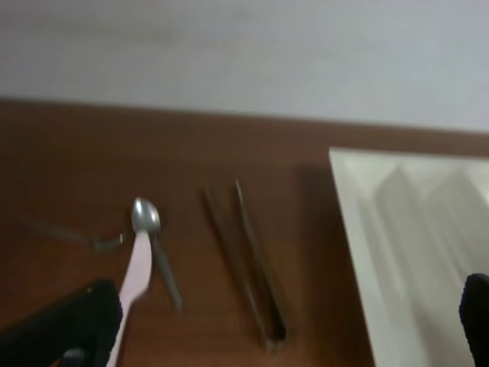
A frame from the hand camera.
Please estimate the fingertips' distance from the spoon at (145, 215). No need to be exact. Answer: The fingertips are 33 centimeters from the spoon at (145, 215).
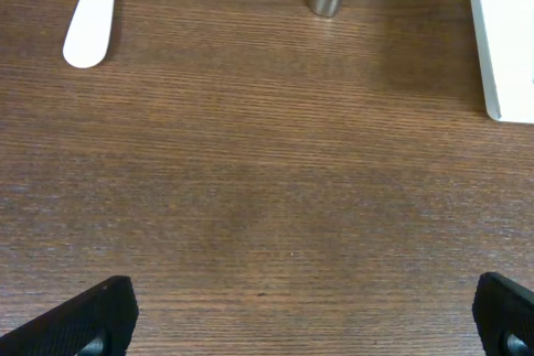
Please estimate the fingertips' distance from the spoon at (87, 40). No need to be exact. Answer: The fingertips are 19 centimeters from the spoon at (87, 40).
